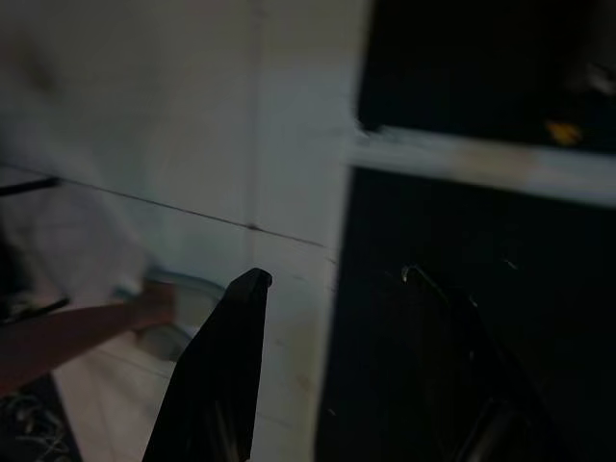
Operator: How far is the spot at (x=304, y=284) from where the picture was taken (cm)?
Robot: approximately 67.2 cm
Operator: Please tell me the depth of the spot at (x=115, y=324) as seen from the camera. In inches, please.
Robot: approximately 29.5 in
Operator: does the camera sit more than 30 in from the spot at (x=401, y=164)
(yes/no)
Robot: no
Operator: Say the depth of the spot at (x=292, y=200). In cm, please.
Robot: approximately 61.8 cm
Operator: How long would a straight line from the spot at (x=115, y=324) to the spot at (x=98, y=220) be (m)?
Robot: approximately 0.217 m
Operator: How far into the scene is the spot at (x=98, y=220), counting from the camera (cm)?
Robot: approximately 81.0 cm
